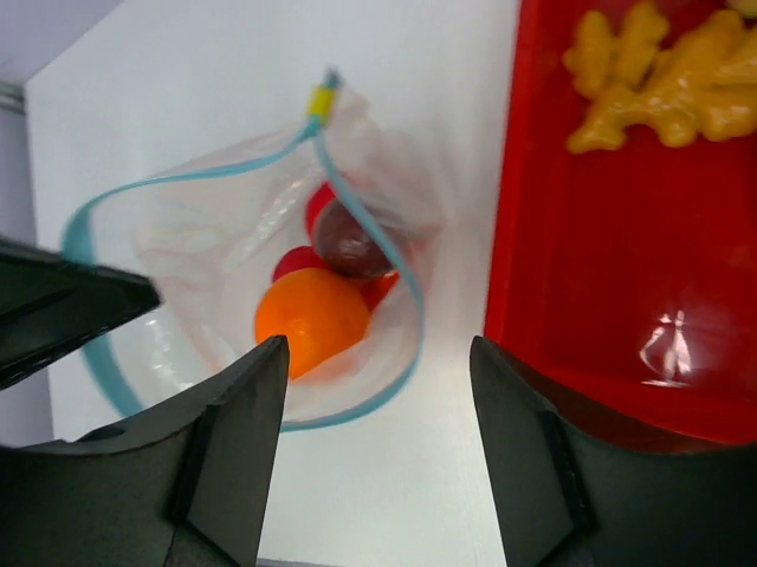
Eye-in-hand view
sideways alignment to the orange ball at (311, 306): 44 millimetres left.
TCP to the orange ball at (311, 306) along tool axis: 103 millimetres.
